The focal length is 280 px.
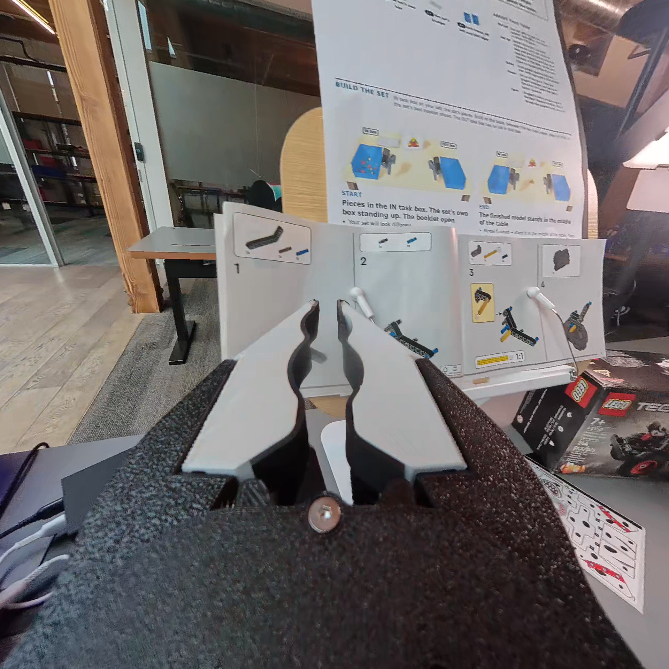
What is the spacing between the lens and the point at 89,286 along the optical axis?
8.291ft

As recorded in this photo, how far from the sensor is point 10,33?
89.11 inches

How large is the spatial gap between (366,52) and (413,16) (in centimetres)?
6.9

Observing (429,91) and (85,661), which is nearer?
(85,661)

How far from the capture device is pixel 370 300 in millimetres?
217

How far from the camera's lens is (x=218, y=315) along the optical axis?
7.388ft

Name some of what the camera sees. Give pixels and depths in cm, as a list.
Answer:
- open instruction booklet (398,307): 22.1 cm
- white poster (445,127): 23.8 cm
- sticker sheet (601,543): 29.4 cm

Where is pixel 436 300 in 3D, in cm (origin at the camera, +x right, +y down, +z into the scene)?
(8.2, -2.7, 22.6)

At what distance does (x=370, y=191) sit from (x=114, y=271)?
360.9cm

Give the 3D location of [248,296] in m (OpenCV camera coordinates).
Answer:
(-0.055, -0.025, 0.181)

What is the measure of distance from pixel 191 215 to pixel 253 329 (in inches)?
143.52

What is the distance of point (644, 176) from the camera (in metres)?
0.432

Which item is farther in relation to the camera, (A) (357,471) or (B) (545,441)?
(B) (545,441)

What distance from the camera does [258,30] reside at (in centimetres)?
259.3

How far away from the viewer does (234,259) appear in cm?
17.3

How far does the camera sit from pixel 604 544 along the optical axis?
0.963ft

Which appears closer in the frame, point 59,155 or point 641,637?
point 641,637

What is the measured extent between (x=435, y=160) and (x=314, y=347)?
186 millimetres
